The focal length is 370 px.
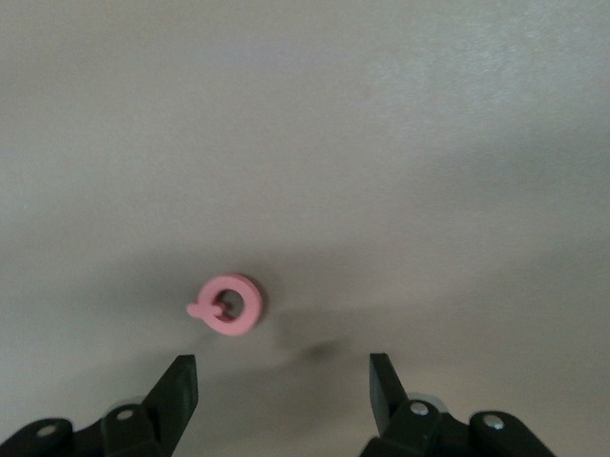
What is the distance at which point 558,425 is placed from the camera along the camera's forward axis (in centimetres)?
19.4

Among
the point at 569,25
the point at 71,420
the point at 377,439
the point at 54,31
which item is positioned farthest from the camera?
the point at 71,420

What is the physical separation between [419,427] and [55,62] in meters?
0.237

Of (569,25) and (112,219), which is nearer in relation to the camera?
(569,25)

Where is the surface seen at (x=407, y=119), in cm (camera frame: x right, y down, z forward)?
(4.9, -5.4, 18.0)

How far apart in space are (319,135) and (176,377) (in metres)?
0.126

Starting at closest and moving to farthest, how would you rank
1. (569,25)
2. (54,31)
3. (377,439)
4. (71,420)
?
(377,439) → (569,25) → (54,31) → (71,420)

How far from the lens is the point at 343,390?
0.204m

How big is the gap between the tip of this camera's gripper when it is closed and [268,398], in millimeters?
60

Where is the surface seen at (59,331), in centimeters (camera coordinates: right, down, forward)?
(-14.8, 6.1, 21.8)

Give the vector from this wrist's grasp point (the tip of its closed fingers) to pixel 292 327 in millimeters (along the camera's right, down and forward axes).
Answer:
(3, -6, 38)

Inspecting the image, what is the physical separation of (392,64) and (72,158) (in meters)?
0.176

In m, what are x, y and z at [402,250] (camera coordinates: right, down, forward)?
(0.049, 0.011, 0.189)

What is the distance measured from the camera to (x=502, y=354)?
0.192 m

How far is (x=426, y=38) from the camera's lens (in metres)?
0.173

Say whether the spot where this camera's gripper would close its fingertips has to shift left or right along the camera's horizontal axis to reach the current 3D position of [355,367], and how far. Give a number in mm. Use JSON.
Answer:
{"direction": "right", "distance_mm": 38}

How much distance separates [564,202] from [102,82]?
0.242 m

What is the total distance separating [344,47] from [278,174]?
0.229 ft

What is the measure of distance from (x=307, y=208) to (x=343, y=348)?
7.9 centimetres

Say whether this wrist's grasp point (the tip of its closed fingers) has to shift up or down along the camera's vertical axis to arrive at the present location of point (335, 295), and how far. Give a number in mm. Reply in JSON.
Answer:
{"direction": "up", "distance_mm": 25}

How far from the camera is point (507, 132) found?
0.176 m

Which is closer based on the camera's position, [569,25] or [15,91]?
[569,25]

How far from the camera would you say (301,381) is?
0.676ft

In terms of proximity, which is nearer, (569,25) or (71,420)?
(569,25)

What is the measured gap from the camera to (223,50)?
0.603 feet

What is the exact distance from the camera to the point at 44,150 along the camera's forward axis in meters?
0.202

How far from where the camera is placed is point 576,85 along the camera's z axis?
0.170 meters
